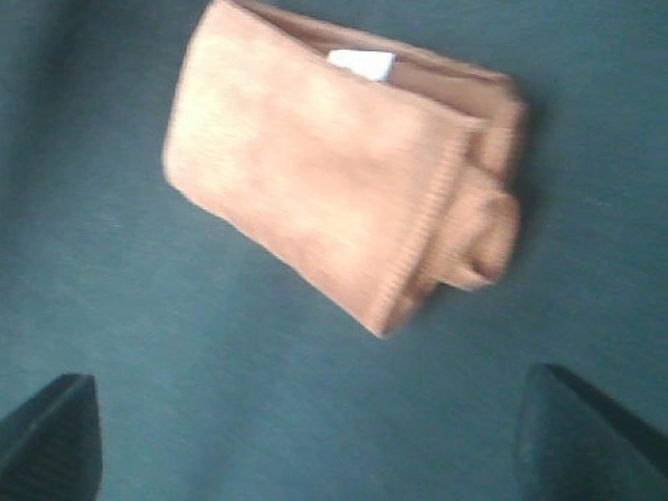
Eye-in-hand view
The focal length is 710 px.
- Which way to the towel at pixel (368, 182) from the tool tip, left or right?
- right
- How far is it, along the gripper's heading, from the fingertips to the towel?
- 0.205 m
